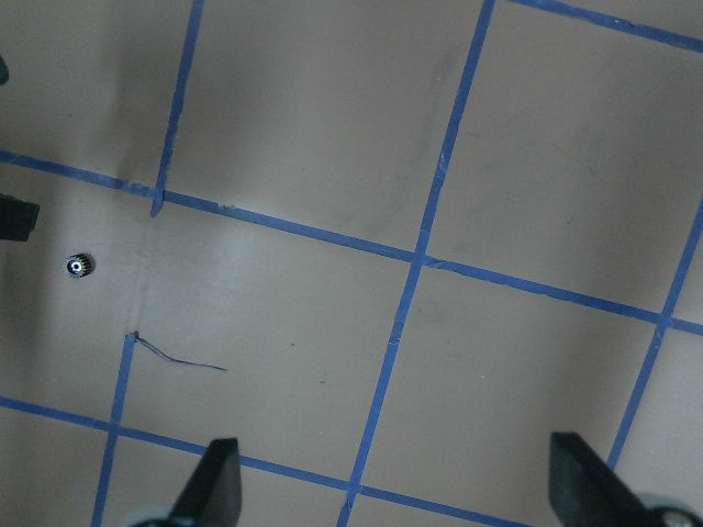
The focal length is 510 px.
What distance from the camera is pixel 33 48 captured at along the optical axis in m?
0.45

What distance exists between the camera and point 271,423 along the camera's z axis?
0.50 metres

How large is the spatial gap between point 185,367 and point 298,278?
142mm

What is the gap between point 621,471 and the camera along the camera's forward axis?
50.2 cm

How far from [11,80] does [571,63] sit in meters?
0.50

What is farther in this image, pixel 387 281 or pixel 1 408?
pixel 1 408

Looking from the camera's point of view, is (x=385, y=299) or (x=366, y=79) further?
(x=385, y=299)

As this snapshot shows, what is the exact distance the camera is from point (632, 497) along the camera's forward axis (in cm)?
11.2

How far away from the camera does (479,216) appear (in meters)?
0.47

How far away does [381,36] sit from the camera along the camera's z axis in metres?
0.44

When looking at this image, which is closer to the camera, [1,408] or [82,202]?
[82,202]

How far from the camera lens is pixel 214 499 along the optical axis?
12.0 centimetres

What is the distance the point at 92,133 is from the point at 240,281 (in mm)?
188

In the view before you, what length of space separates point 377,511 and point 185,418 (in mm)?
213

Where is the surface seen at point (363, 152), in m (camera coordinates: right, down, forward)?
(0.008, -0.100, 0.458)

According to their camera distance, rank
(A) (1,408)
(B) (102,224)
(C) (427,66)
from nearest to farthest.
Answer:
(C) (427,66) → (B) (102,224) → (A) (1,408)

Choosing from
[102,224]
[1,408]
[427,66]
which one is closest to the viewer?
[427,66]

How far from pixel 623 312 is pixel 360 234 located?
0.838 feet

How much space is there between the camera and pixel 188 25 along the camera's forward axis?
44.4 centimetres

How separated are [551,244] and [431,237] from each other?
0.11 m

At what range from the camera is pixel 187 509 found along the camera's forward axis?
110 millimetres

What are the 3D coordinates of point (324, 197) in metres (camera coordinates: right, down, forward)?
(-0.027, -0.061, 0.466)

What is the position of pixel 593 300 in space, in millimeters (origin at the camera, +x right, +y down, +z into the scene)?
(223, 34, 475)
